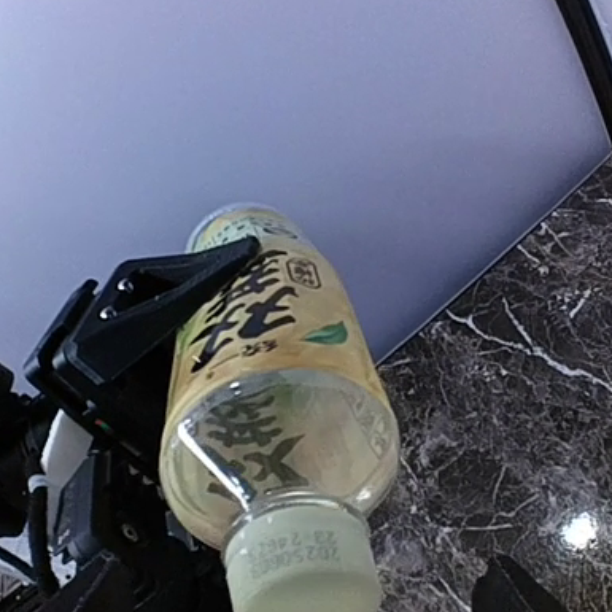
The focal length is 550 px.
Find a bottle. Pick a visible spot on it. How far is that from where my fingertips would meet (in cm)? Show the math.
Where the fingertips would meet: at (305, 587), depth ~ 9.4 cm
Bottle: at (280, 437), depth ~ 12.0 cm
Forward = object depth - fingertip depth = 12.0 - 9.4 = 2.6 cm
Right of the fingertips ~ -0.5 cm
Down from the fingertips ~ -2.3 cm
Distance = sqrt(forward**2 + right**2 + down**2) = sqrt(2.6**2 + (-0.5)**2 + (-2.3)**2) = 3.5 cm
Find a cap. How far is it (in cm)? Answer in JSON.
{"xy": [302, 576], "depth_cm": 9.0}
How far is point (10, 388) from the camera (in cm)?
25.1
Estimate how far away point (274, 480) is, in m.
0.115
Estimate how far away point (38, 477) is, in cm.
17.8
